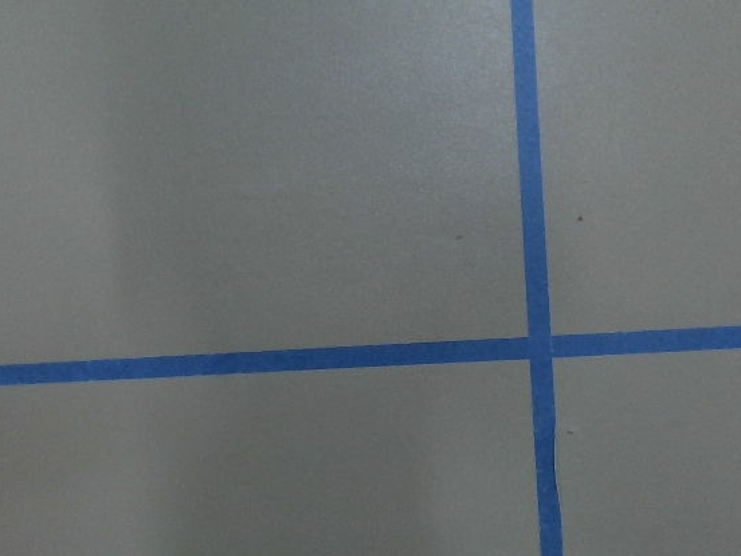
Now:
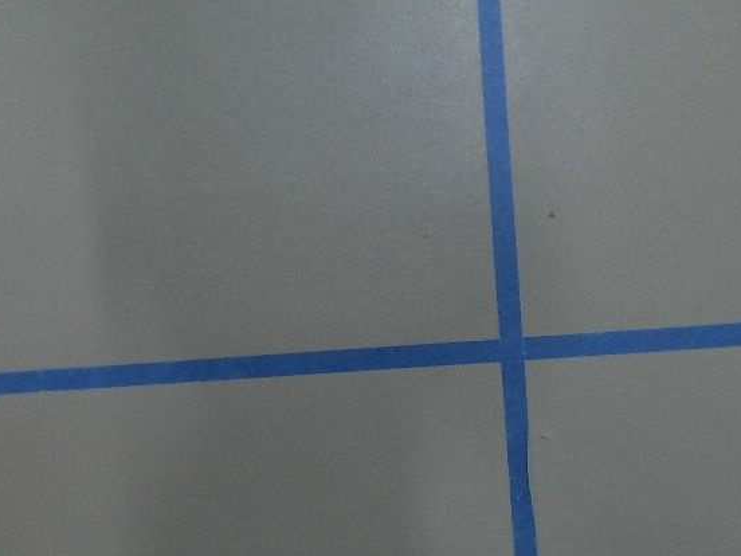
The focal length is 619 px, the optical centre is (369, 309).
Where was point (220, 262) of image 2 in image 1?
[261, 259]
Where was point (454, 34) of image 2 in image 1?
[488, 44]
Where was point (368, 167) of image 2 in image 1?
[404, 170]
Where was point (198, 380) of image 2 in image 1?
[237, 372]
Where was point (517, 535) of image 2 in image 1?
[543, 526]
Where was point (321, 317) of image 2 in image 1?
[357, 313]
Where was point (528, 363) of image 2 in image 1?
[556, 360]
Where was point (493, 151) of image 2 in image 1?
[524, 156]
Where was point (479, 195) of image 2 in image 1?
[511, 198]
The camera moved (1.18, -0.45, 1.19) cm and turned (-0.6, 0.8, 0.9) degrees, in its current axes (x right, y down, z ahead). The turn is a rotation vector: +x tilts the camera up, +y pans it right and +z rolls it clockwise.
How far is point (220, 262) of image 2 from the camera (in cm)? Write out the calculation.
Match in image 1: (261, 259)
Lens distortion: small
Corrected for the turn = (261, 259) rotated by (0.6, -0.8, -0.9) degrees = (251, 254)
Shift in x = 251 − 220 = 31 px
Pixels from centre = 251 − 369 = -118 px
Depth = (focal length × move right − pixels from centre × move ahead) / shift = (619 × 1.18 − (-118) × 1.19) / 31 = (730.42 − (-140.42)) / 31 = 870.84 / 31 = 28.1 cm
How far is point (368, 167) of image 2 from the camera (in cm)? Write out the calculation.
Match in image 1: (404, 170)
Lens distortion: small
Corrected for the turn = (404, 170) rotated by (0.6, -0.8, -0.9) degrees = (393, 163)
Shift in x = 393 − 368 = 25 px
Pixels from centre = 393 − 369 = 24 px
Depth = (focal length × move right − pixels from centre × move ahead) / shift = (619 × 1.18 − 24 × 1.19) / 25 = (730.42 − 28.56) / 25 = 701.86 / 25 = 28.1 cm
